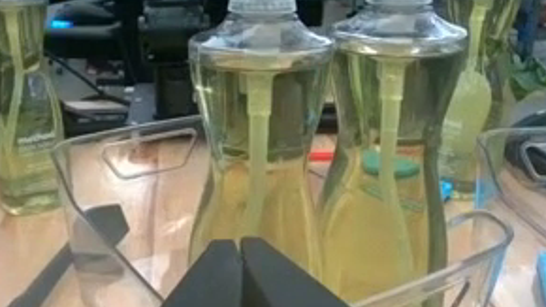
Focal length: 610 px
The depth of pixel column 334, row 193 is 30.6 cm.
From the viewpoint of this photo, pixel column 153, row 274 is 45.4 cm away.
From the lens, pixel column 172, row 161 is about 67.3 cm away.
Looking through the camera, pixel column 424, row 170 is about 30.3 cm away.
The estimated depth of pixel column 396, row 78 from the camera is 27.5 cm.
